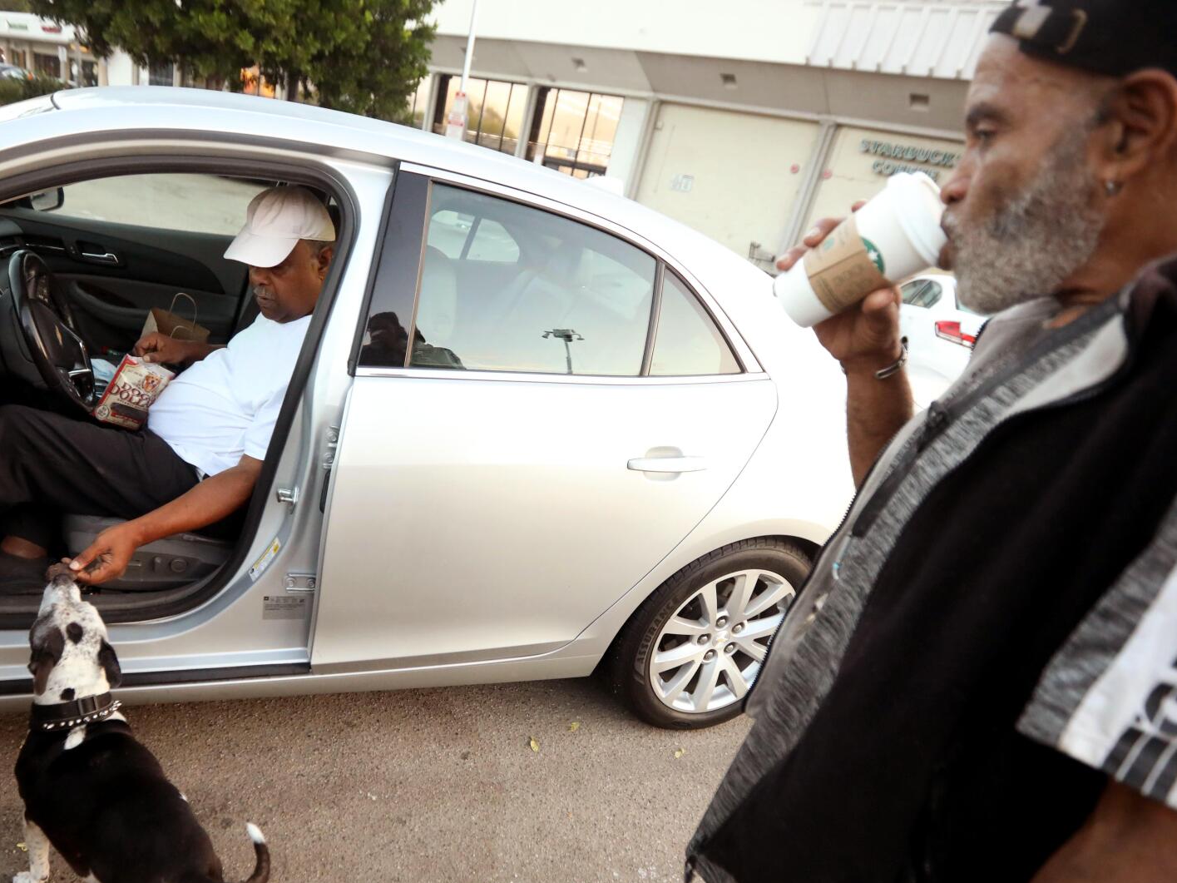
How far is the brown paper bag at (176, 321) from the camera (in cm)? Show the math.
Opposite edges: (142, 331), (209, 331)
Actual size ≈ 26.7 cm
Size in pixels = 209 − 142 = 67 px
Focal length ≈ 870 px
Distance = focal length × actual size ÷ size in pixels = 870 × 26.7 ÷ 67 = 346.7 cm
